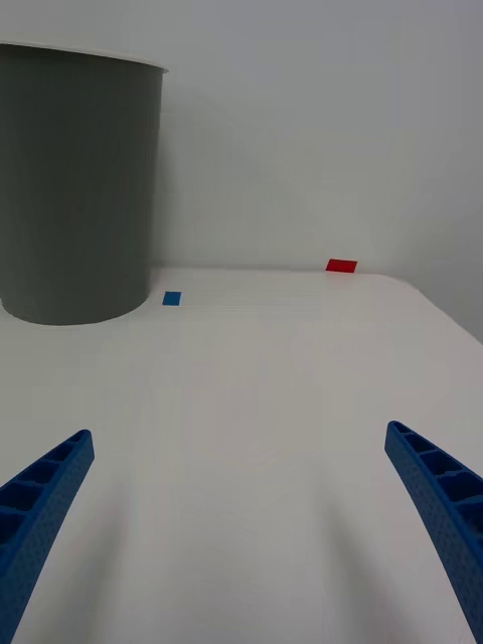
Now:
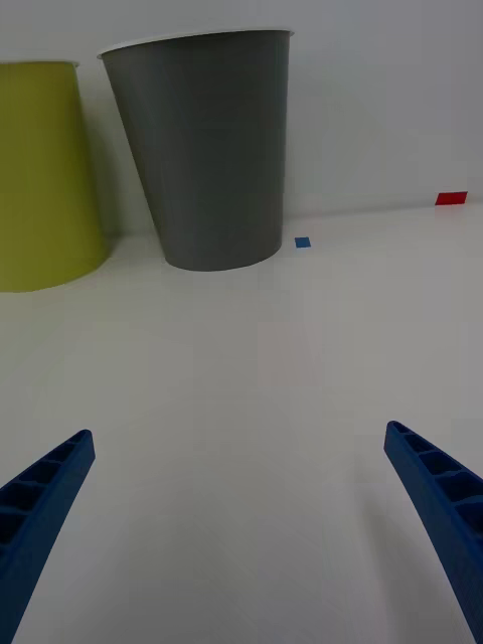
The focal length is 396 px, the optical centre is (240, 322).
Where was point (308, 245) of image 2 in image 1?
[178, 298]
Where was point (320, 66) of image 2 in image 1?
[213, 108]
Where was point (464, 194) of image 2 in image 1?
[354, 263]
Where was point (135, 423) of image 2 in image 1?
out of view
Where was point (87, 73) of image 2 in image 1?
out of view
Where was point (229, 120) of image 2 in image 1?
[70, 151]
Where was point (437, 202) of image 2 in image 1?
[327, 268]
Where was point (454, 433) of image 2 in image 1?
[239, 620]
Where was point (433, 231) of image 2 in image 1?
[313, 302]
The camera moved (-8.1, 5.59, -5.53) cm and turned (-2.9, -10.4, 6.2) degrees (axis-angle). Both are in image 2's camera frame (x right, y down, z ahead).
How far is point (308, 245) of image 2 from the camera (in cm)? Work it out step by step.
Same point in image 1: (178, 298)
Lens distortion: small
Corrected for the turn = (178, 298) rotated by (2.9, 10.4, -6.2) degrees = (247, 281)
Shift in x = 247 − 308 = -61 px
Pixels from centre = 247 − 240 = 7 px
Depth = (focal length × move right − pixels from centre × move ahead) ÷ shift = (396 × (-8.1) − 7 × (-5.53)) ÷ (-61) = (-3207.6 − (-38.71)) ÷ (-61) = -3168.89 ÷ (-61) = 51.9 cm
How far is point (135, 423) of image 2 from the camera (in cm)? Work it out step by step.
Same point in image 1: out of view, so can't triangulate
Depth by eye ≈ 26.4 cm
